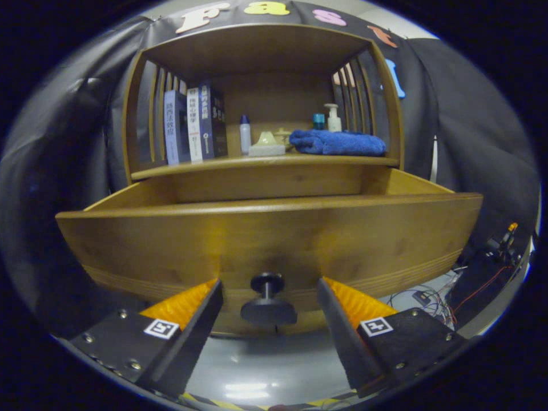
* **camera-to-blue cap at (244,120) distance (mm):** 495
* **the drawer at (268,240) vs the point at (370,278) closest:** drawer at (268,240)
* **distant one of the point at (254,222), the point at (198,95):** point at (198,95)
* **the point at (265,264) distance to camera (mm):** 133
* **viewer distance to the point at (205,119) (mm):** 424
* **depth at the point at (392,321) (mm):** 60
